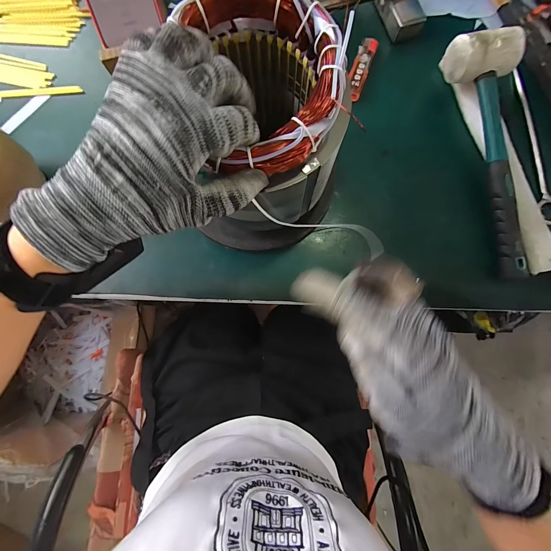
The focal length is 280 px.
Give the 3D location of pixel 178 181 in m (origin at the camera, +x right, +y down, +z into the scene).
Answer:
(-0.056, -0.055, 0.165)

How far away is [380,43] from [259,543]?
1.846 ft

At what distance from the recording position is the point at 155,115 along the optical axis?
0.492 ft

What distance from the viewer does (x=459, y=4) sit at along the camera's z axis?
391 mm

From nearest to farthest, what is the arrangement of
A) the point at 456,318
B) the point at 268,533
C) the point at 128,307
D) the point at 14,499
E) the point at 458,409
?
the point at 458,409 → the point at 268,533 → the point at 128,307 → the point at 456,318 → the point at 14,499

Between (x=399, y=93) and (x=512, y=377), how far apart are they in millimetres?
1087

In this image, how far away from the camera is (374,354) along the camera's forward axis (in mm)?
168

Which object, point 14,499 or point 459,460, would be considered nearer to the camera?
point 459,460

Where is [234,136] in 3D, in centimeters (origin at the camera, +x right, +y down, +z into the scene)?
(-2.4, -8.1, 16.6)

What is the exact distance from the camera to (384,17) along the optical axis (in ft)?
1.257

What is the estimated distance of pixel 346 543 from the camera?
0.203 metres

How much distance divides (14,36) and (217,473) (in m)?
0.607

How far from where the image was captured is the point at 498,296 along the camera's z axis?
1.135ft

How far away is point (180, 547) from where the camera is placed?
0.186 m

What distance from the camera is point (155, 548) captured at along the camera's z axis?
185 millimetres

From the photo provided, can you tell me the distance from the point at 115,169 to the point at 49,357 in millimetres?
922

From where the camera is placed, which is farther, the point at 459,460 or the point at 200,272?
the point at 200,272

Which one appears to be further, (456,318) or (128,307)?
(456,318)

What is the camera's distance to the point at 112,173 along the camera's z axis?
0.510ft

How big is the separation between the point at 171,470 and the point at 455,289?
41.3cm

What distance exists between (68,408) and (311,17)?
1079 mm

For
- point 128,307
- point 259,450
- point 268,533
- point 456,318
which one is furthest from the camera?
point 456,318

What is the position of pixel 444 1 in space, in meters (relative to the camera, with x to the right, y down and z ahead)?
(0.233, -0.378, 0.392)
